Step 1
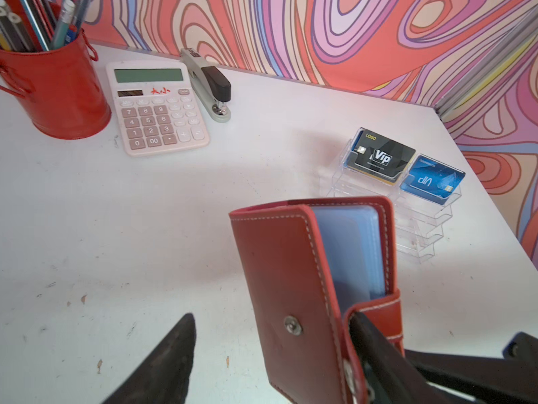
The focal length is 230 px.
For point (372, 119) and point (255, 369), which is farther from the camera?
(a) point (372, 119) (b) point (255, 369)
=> a
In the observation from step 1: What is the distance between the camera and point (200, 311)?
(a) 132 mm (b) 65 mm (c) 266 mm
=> c
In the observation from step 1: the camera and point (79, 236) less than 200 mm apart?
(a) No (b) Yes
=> a
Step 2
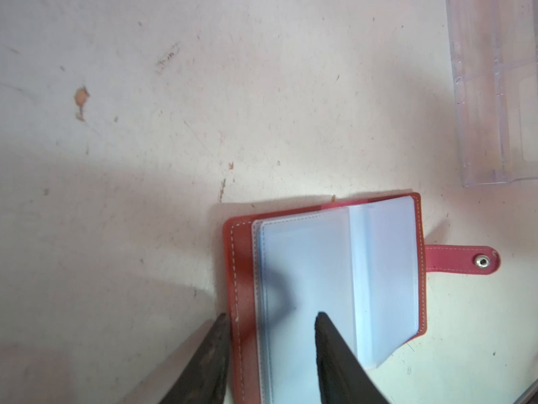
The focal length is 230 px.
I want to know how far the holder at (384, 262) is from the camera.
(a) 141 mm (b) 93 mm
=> a
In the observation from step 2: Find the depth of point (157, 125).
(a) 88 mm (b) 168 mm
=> a
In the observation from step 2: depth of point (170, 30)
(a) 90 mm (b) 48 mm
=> a
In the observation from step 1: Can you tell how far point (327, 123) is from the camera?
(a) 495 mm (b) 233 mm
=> a
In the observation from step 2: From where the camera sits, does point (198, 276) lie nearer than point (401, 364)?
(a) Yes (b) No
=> a
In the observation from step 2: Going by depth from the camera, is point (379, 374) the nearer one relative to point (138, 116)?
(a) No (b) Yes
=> a
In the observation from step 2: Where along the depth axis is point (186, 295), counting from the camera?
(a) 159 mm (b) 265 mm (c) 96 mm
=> c
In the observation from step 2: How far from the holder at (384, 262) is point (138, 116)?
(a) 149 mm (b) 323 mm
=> a
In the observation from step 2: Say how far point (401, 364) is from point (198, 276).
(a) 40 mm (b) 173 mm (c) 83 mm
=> b
